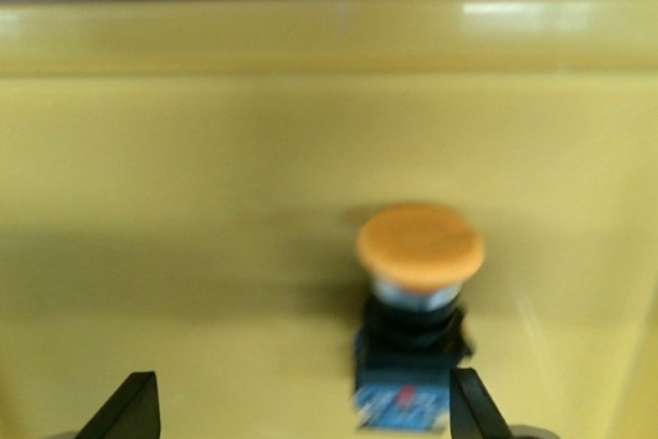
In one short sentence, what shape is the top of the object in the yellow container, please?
The top is round, like a mushroom cap.
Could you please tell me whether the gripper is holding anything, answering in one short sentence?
The gripper's fingers are open and do not appear to be holding anything.
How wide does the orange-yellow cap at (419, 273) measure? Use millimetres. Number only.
40
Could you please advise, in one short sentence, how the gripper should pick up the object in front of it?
Please close the fingers gently around its dark body, taking care not to press down on its top.
